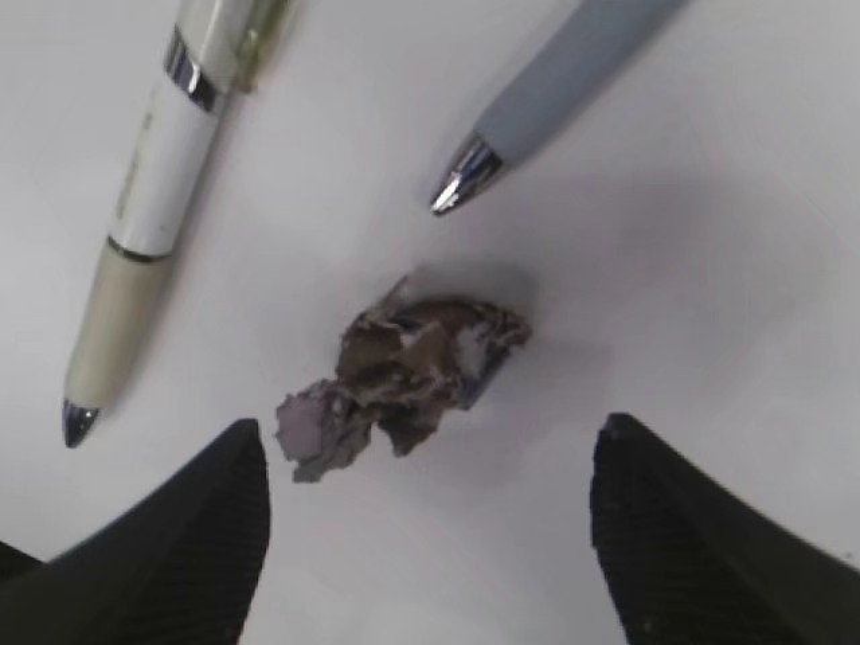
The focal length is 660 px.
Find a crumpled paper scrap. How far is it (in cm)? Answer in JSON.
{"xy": [405, 370], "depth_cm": 12.1}
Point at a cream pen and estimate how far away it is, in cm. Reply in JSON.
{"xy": [155, 202], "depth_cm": 12.0}
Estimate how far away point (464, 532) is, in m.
0.160
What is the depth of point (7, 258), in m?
0.140
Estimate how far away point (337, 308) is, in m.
0.137
